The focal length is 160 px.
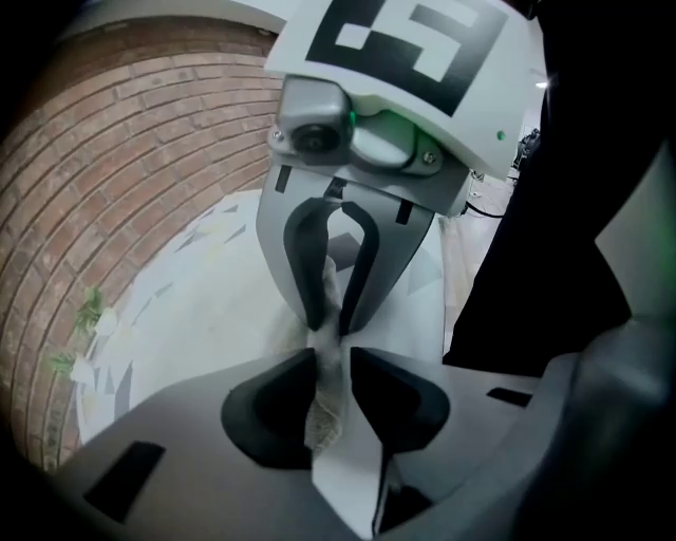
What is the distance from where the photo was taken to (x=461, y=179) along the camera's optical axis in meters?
0.070

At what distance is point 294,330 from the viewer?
0.131 metres

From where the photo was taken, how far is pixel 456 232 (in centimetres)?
133.3

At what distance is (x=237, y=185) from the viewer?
48.8 cm

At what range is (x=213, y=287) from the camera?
0.591 ft

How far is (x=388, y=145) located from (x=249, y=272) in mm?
194

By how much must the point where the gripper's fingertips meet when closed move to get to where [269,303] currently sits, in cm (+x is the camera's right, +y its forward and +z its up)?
(-7.3, 4.3, 2.0)

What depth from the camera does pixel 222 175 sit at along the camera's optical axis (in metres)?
0.424

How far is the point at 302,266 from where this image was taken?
11.4 cm

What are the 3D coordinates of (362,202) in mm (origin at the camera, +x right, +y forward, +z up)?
(18, 93, 43)

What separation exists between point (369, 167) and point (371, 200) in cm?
2.0

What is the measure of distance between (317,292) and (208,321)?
0.135 metres

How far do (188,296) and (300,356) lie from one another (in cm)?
21.2

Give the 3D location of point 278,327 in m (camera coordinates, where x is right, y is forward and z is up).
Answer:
(-0.050, 0.134, -0.051)

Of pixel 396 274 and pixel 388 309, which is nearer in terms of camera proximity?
pixel 396 274

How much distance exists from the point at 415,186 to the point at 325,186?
54 mm

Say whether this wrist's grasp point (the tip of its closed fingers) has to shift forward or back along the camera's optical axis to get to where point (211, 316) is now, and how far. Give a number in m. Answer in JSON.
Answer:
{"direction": "forward", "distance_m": 0.040}

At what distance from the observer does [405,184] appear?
8.1 cm

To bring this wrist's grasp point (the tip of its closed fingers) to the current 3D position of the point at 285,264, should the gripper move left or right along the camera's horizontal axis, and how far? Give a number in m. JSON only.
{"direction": "left", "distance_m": 0.043}

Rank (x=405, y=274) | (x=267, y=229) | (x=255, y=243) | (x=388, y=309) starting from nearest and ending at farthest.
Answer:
(x=267, y=229), (x=388, y=309), (x=405, y=274), (x=255, y=243)

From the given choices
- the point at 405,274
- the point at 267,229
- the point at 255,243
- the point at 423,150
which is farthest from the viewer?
the point at 255,243

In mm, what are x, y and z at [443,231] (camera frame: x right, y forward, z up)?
(1067, 1362, 382)

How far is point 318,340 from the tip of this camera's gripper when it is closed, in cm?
2.0

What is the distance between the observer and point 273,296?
15.8 cm

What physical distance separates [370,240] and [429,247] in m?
0.111

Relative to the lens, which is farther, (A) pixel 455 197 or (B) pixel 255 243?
(B) pixel 255 243

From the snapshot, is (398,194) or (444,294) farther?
(444,294)
